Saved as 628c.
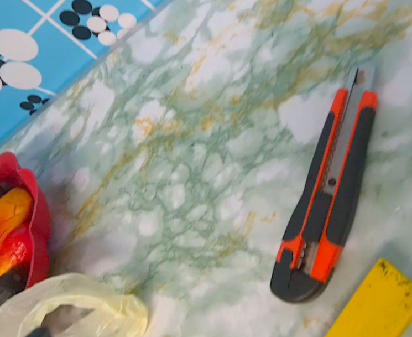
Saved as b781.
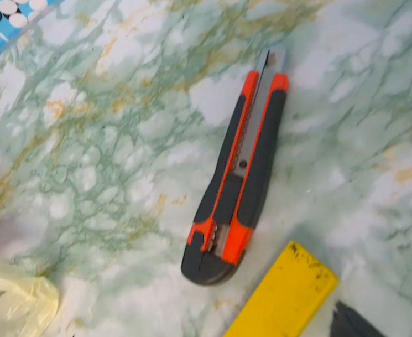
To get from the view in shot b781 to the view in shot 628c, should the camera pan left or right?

Left.

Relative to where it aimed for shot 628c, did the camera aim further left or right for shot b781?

Right.

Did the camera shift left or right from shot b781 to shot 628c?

Left.

